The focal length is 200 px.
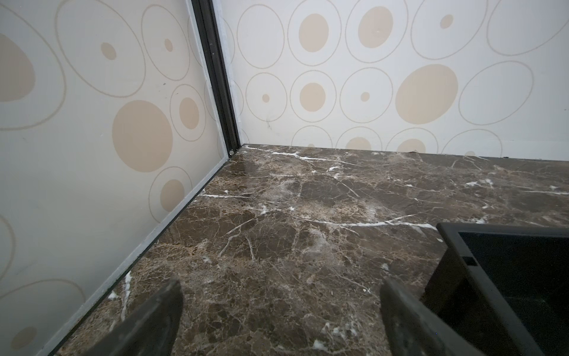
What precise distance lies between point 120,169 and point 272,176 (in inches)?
9.23

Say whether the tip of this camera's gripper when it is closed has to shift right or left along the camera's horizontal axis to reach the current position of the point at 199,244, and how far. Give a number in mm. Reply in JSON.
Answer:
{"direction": "left", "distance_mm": 108}

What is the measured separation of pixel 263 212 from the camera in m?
0.302

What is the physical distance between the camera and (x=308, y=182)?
14.02 inches

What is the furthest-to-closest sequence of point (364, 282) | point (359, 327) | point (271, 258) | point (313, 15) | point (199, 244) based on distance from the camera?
point (313, 15) → point (199, 244) → point (271, 258) → point (364, 282) → point (359, 327)

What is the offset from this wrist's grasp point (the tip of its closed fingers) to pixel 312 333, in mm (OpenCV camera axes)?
(27, 77, 81)

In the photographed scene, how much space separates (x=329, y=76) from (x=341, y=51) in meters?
0.045

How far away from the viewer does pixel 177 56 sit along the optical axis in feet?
1.214

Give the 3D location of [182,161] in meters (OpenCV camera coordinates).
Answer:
(-0.199, -0.031, 0.399)

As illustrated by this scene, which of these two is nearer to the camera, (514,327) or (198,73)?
(514,327)

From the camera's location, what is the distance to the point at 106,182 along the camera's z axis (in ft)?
0.882

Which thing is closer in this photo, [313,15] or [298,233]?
[298,233]

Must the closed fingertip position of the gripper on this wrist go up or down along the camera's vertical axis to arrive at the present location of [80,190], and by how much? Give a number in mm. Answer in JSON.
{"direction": "up", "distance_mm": 36}

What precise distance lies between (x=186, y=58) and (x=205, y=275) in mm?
378

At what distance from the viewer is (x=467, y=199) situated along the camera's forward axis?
29.3 cm

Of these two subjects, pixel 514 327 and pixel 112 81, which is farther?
pixel 112 81

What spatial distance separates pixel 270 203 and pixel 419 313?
0.255 meters

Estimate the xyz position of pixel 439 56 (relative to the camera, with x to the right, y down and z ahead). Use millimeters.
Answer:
(287, -206, 360)

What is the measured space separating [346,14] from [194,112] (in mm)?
343

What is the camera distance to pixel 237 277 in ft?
0.729

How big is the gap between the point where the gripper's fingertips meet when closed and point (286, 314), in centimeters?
11.8

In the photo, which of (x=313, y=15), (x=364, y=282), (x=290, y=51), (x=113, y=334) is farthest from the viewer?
(x=290, y=51)

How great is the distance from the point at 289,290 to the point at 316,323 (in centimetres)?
3.8

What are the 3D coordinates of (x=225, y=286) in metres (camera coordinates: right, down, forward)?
(-0.061, 0.110, 0.216)

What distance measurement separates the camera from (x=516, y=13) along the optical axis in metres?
0.312

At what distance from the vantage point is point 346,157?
1.360ft

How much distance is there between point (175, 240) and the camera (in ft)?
0.894
